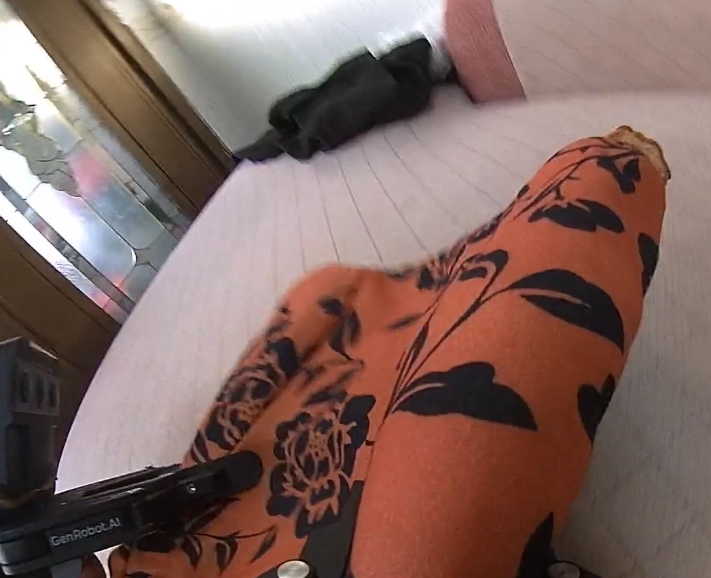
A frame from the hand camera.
### depth of pixel (280, 385)
A rough figure will do.
23 cm

### I want to know how far pixel (129, 469) is from the camera. A rough figure will do.
36 cm

### Measure how far pixel (87, 303) and pixel (339, 138) are from each other. A rough figure will do.
77 cm

### What's the distance to pixel (87, 303) from the camera position? A rough figure will do.
91 cm

### Is pixel (339, 138) in excess of 20 cm from the lens?
yes

### which of pixel (104, 369) and pixel (607, 71) does the camera see from farther away
pixel (104, 369)

### Please report the distance between the lens and pixel (221, 252). A rough figure will do.
58 cm

